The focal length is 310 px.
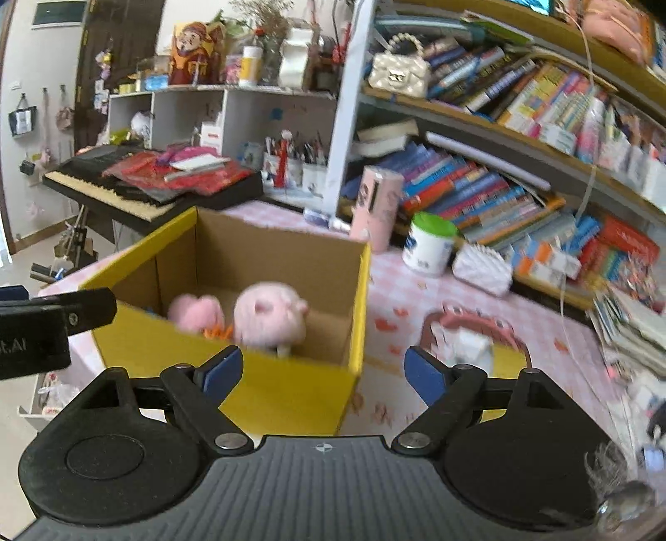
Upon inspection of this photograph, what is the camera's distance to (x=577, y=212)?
1.856 feet

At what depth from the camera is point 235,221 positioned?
0.393 m

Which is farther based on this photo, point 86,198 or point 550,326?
point 86,198

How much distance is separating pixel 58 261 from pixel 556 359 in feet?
6.312

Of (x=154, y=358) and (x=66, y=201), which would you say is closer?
(x=154, y=358)

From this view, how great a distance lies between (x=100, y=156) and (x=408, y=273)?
1192mm

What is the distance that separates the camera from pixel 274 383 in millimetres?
208

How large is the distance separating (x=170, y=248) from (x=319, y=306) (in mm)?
214

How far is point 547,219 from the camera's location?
587 mm

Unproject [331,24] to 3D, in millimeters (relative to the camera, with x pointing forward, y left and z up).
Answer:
(735, -31, 785)

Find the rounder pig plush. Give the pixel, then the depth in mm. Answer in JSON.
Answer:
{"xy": [271, 314], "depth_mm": 285}

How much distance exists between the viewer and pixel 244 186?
772 mm

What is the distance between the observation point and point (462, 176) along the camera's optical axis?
0.653m

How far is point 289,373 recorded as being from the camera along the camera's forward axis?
200 millimetres

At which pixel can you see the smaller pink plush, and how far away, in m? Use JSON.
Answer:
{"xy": [196, 310], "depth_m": 0.312}

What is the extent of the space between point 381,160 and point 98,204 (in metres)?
0.774

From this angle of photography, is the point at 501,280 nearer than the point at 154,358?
No

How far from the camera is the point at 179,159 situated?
80.4 cm

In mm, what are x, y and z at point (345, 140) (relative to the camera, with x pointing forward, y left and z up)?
(652, -54, 305)
